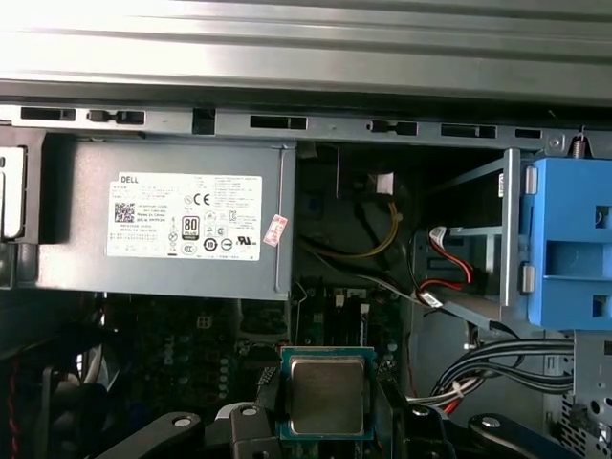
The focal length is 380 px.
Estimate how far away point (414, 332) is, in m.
0.340
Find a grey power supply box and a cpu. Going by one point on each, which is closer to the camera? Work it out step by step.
Grey power supply box: at (163, 220), depth ≈ 19.1 cm
Cpu: at (327, 392), depth ≈ 15.0 cm
Comparison: 15.0 < 19.1
Closer to the camera: cpu
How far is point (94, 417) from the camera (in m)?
0.234
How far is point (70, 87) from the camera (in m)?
0.179
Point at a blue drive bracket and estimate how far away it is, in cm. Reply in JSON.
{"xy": [574, 244], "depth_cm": 18.2}
